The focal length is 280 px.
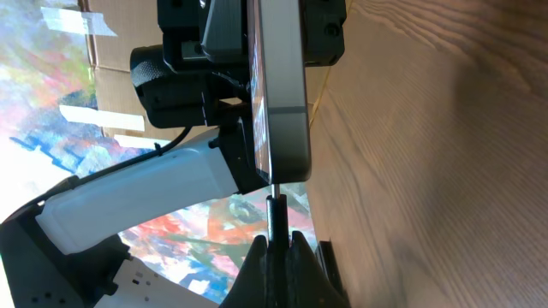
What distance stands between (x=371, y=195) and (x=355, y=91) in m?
0.221

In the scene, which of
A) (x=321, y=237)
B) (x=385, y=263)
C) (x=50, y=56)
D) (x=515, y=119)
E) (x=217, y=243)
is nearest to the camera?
(x=515, y=119)

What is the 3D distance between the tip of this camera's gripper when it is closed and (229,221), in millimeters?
997

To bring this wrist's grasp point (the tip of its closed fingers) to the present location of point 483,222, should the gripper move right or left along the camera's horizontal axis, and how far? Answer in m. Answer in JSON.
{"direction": "right", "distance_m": 0.180}

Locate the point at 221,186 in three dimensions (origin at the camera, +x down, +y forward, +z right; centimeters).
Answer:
(3.0, 25.0, -4.5)

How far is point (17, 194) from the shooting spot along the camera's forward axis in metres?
0.945

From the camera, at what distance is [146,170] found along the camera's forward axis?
0.249m

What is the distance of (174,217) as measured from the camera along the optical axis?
1.046 metres

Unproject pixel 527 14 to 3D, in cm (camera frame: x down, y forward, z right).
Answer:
(-11.2, 22.4, 20.8)

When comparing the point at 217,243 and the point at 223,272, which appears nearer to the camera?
the point at 217,243

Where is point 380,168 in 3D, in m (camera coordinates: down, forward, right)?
(0.023, 0.411, 0.161)

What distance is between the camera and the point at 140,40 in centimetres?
68.4

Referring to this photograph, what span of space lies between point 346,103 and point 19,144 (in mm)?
975

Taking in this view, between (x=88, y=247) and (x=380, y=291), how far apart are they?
13.63 inches

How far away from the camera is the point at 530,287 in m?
0.193

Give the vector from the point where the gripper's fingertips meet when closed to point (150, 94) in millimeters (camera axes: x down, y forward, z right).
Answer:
(-83, 134, -100)

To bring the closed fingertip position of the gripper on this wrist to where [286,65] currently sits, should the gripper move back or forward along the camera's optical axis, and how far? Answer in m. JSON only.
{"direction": "back", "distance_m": 0.024}

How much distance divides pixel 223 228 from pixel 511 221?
97.3 centimetres

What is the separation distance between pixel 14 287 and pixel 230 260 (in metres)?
0.982

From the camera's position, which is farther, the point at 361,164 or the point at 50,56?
the point at 50,56

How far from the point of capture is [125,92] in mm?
757

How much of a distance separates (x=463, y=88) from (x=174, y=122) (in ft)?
0.928

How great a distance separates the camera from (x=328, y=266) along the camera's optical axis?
51.4 cm

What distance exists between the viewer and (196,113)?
0.798 feet

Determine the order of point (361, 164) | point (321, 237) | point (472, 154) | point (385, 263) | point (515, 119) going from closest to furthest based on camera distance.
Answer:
point (515, 119) → point (472, 154) → point (385, 263) → point (361, 164) → point (321, 237)

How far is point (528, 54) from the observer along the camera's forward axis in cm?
21.8

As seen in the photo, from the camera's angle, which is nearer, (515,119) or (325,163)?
(515,119)
